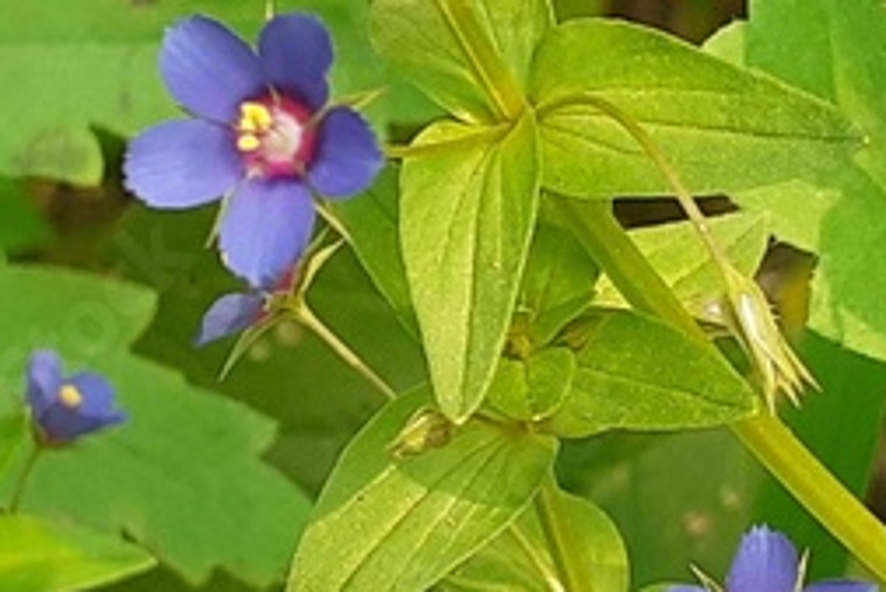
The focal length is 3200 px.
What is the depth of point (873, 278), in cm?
18.1
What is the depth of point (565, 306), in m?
0.149
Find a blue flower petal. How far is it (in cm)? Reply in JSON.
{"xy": [183, 166], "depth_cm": 14.1}
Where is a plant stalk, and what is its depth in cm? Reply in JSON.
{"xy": [572, 569], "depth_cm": 16.0}
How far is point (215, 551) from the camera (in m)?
0.196
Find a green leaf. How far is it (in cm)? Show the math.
Pixel: (674, 117)
Opposite edges: (534, 92), (859, 145)
Size in pixels = sqrt((859 - 534)**2 + (145 - 92)**2) = 329 px
True size ~ 1.5 cm
Depth = focal length * true size / size in pixels = 3200 * 1.5 / 329 = 14.6 cm
